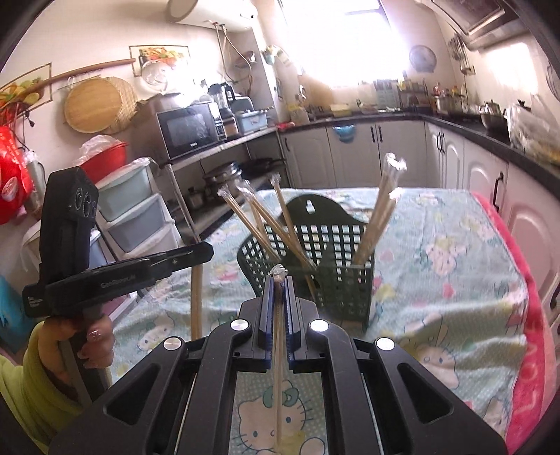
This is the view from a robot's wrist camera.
is point (314, 65) more distant from the lens than point (218, 148)
True or false? True
what depth is point (382, 88) at
Answer in a sentence. As far as I can tell, point (382, 88) is 159.4 cm from the camera.
Depth of point (420, 355) from the viewer? Answer in a sentence. Along the camera's viewing axis, point (420, 355) is 18.7 cm out.
